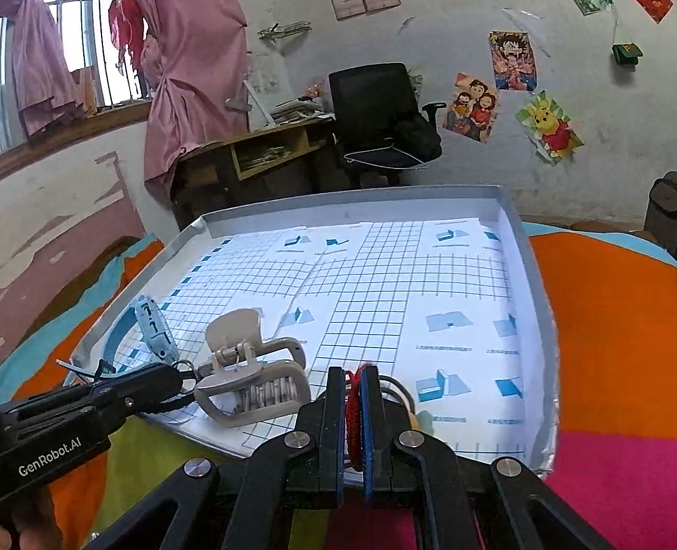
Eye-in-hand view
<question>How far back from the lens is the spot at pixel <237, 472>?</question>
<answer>Approximately 2.6 inches</answer>
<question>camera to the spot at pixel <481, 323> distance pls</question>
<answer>Approximately 6.9 inches</answer>
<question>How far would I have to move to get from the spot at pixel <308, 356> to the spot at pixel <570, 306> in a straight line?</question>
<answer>Approximately 6.9 inches</answer>
